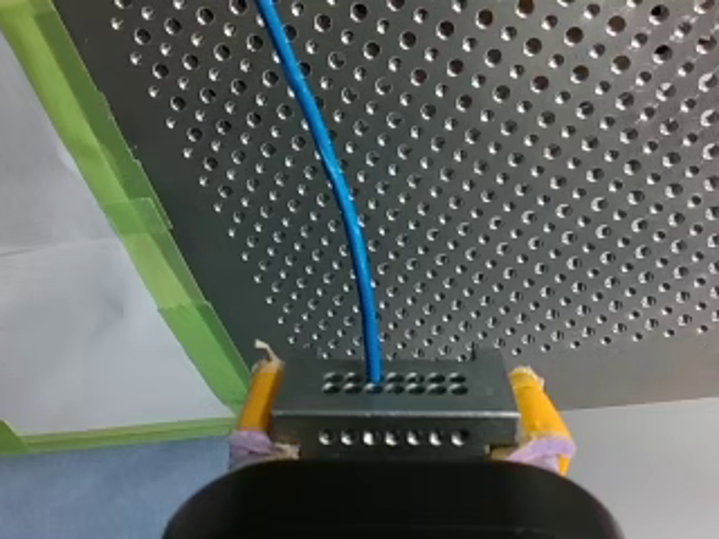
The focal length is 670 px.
[INFO] pixel (x=405, y=263) depth value: 0.442 metres
[INFO] pixel (x=43, y=30) depth value: 0.386 metres
[INFO] pixel (x=612, y=412) depth value: 0.524 metres
[INFO] pixel (x=493, y=322) depth value: 0.464 metres
[INFO] pixel (x=405, y=68) depth value: 0.361 metres
[INFO] pixel (x=21, y=84) depth value: 0.412 metres
